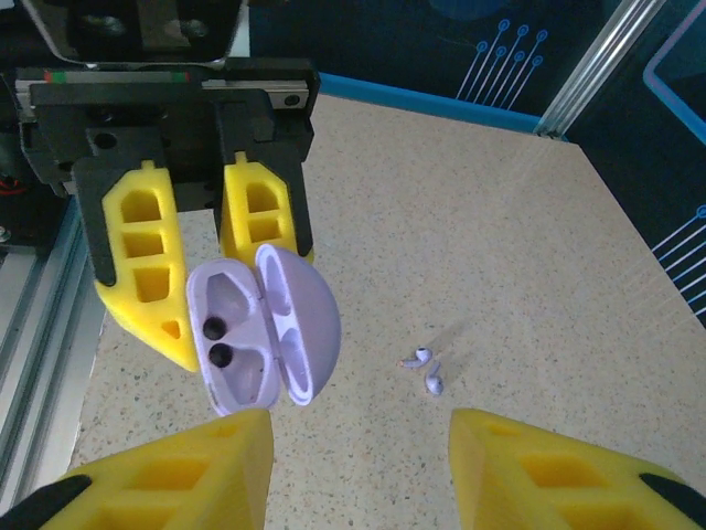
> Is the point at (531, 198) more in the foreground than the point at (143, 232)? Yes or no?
No
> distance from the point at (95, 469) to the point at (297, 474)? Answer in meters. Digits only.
0.28
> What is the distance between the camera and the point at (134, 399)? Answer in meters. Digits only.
0.32
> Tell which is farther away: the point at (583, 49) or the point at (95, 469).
point at (583, 49)
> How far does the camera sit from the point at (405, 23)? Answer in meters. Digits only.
0.67
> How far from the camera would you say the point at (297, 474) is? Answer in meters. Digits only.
0.32
